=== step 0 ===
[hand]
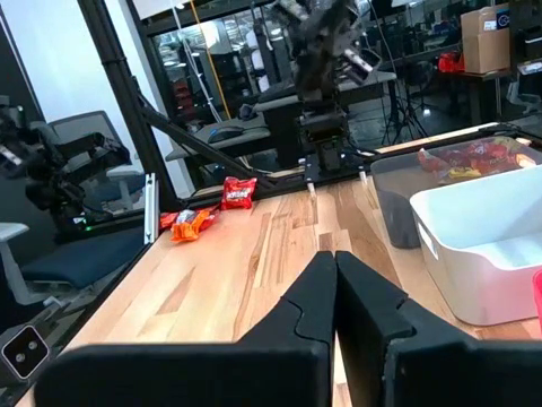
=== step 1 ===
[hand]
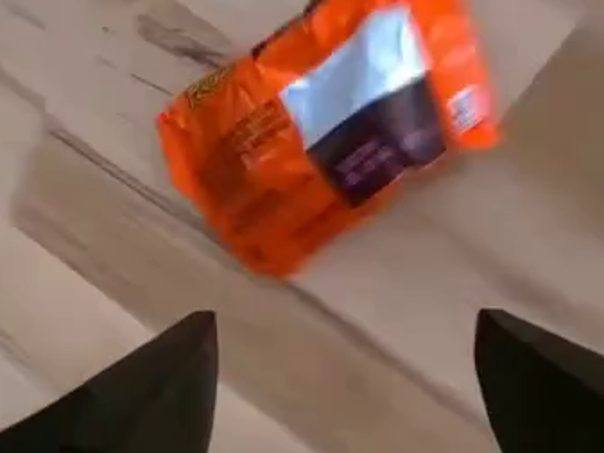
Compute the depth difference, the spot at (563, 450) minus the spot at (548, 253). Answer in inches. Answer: Roughly -2.3 inches
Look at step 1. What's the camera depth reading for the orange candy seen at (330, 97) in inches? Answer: Roughly 5.1 inches
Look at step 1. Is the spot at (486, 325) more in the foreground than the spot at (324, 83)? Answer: Yes
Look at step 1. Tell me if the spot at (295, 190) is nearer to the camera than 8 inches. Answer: Yes
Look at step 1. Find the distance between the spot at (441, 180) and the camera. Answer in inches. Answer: Roughly 5.4 inches
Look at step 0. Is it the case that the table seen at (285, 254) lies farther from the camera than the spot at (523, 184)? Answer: Yes
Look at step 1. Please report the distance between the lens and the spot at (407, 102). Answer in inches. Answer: Roughly 4.9 inches
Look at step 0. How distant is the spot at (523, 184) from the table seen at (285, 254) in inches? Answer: Roughly 12.2 inches
